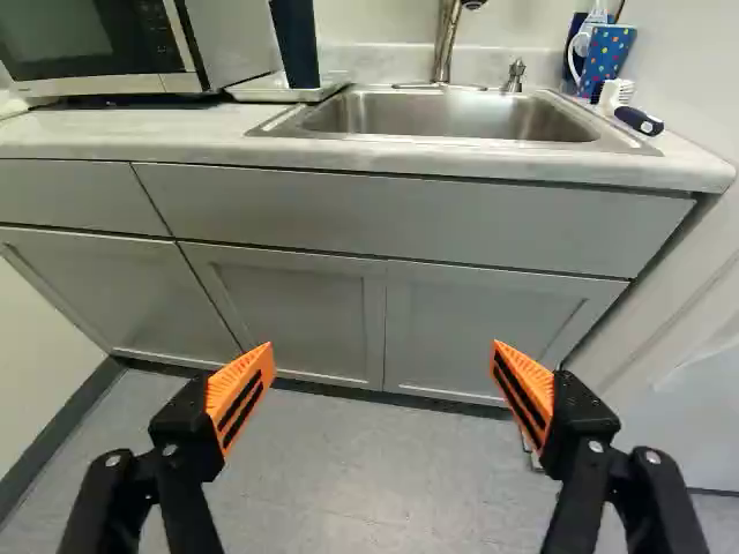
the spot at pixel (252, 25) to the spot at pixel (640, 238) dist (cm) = 94.0
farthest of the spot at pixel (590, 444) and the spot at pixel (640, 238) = spot at pixel (640, 238)
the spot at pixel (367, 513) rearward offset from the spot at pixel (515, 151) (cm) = 38.2
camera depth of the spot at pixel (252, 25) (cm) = 65.4
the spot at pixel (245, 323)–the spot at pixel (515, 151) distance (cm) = 74.8
